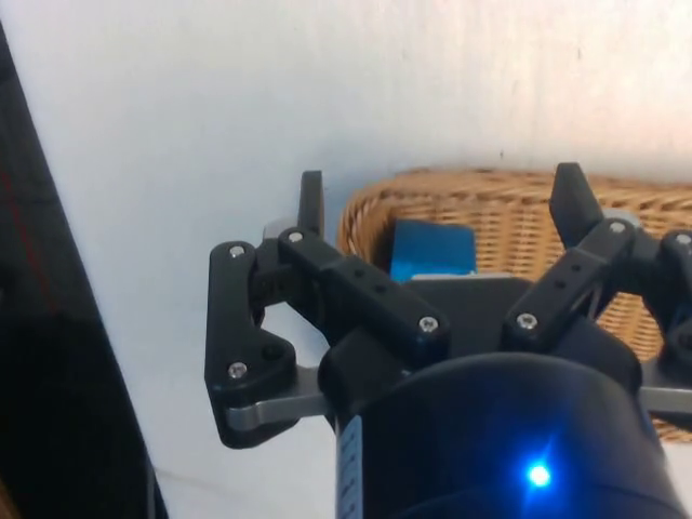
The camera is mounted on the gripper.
Operator: Is the distance from the camera to the spot at pixel (12, 359) smaller than the distance from the camera to the spot at pixel (610, 146)? Yes or no?
Robot: No
Operator: Kindly provide the distance between the spot at pixel (18, 260) and the spot at pixel (12, 359). [meters]
Robot: 0.297 meters
Operator: What depth does the camera see the spot at pixel (212, 452) at, in meters?
Robot: 0.593 meters
Operator: Need the camera-distance difference: the spot at pixel (18, 260) minus the spot at pixel (283, 203). [meters]
Robot: 1.039 meters
Operator: Can you tell if the spot at pixel (350, 127) is closer to the camera than the spot at pixel (388, 336)? Yes or no?
Robot: No
Operator: Could you tell me how far apart the spot at pixel (212, 452) and the spot at pixel (388, 336) really are, in meters?
Robot: 0.494 meters
Operator: How far is the spot at pixel (610, 146) located from the spot at pixel (350, 127), in meters?
Robot: 0.156 meters
